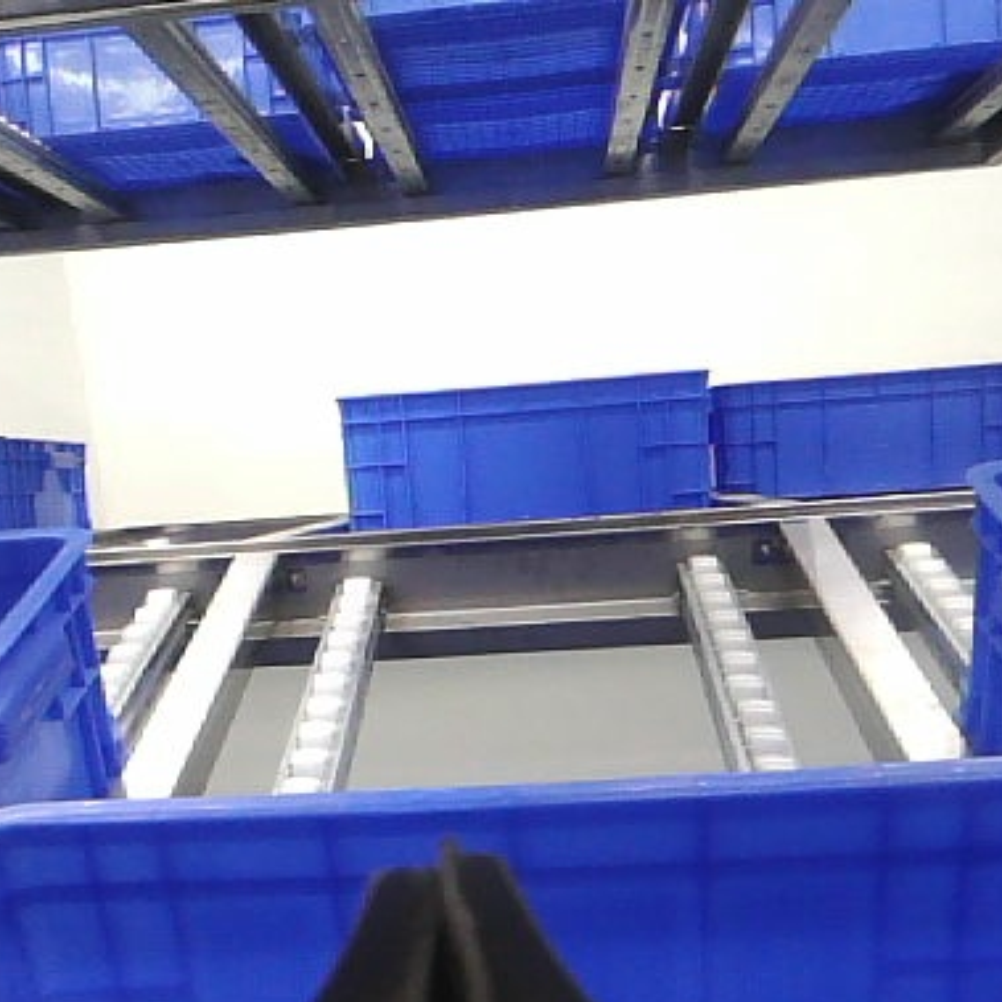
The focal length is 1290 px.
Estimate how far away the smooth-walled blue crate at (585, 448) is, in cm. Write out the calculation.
Actual span ≈ 39.0 cm
Edges: (347, 466), (705, 438)
Span in pixels = √((705 − 347)² + (466 − 438)²) = 359 px
Depth = focal length × actual span / span in pixels = 1290 × 39.0 / 359 = 140.1 cm
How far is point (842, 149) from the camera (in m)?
1.78
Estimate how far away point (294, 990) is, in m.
0.51
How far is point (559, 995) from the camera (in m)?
0.09
